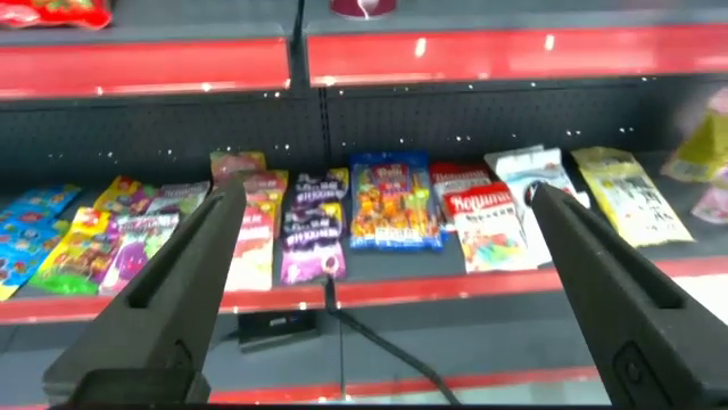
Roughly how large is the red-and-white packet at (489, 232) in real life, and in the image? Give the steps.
True size ≈ 15.6 cm
Endpoints: (476, 187), (501, 268)
Size in pixels = √((501 - 476)² + (268 - 187)²) = 85 px
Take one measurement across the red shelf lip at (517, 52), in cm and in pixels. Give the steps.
True size ≈ 4.0 cm
Endpoints: (517, 29), (518, 78)
Size in pixels = √((518 - 517)² + (78 - 29)²) = 49 px
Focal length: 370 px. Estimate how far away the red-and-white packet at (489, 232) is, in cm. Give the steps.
Depth = focal length · true size / size in pixels = 370 · 15.6 / 85 = 67.9 cm
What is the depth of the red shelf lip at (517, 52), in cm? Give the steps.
Depth = focal length · true size / size in pixels = 370 · 4.0 / 49 = 30.2 cm
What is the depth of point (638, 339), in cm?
7.8
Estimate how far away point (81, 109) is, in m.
0.661
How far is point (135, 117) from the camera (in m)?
0.677
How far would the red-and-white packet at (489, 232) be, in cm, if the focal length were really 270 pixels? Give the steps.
Depth = focal length · true size / size in pixels = 270 · 15.6 / 85 = 49.6 cm
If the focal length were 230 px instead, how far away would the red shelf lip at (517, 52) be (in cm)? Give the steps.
Depth = focal length · true size / size in pixels = 230 · 4.0 / 49 = 18.8 cm
